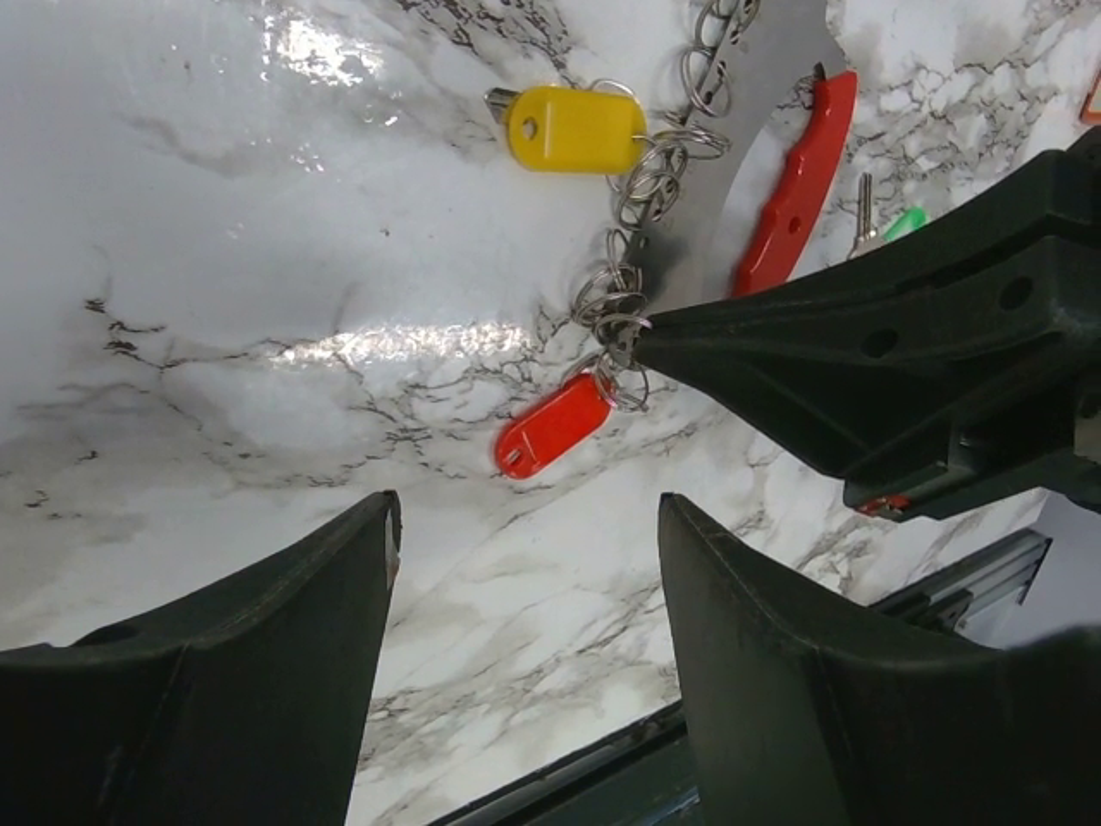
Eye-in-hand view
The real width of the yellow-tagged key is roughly 0.02 meters.
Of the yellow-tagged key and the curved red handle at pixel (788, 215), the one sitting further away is the curved red handle.
